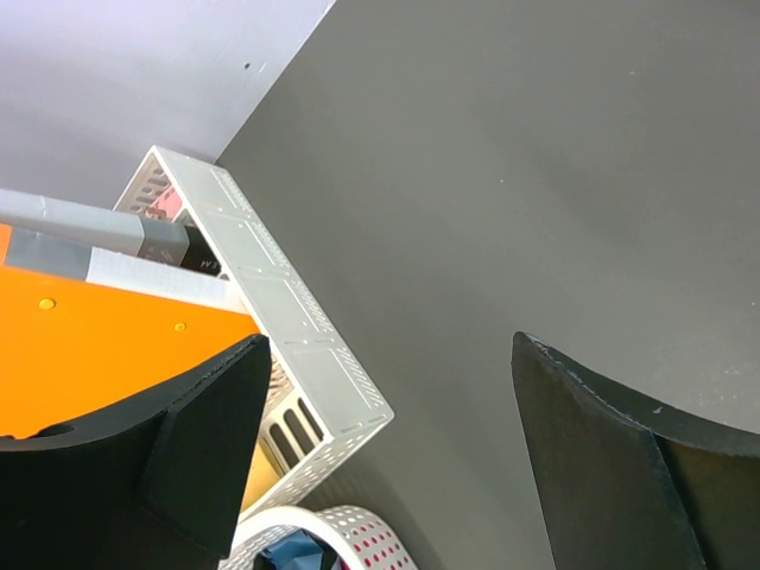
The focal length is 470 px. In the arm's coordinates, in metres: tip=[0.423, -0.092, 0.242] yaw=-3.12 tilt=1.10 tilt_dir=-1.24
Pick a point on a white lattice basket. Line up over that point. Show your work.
White lattice basket: pixel (325, 409)
Going straight down, the gripper lands at: (546, 348)
Gap right in the image ~ -0.136 m
Gap up in the image ~ -0.043 m
Image right, in the arm's axes = (cos(yaw), sin(yaw)) = (cos(-3.12), sin(-3.12)) = (-1.000, -0.022)
Image up, in the arm's axes = (-sin(yaw), cos(yaw)) = (0.022, -1.000)
Move = gap right * image right + gap up * image up = -0.136 * (-1.000, -0.022) + (-0.043) * (0.022, -1.000) = (0.135, 0.046) m
Goal = tip + move = (0.423, -0.092) + (0.135, 0.046) = (0.558, -0.046) m
Distance to move = sqrt(0.135**2 + 0.046**2) = 0.143 m
Already lined up (within 0.02 m)? 0.143 >= 0.02, so no
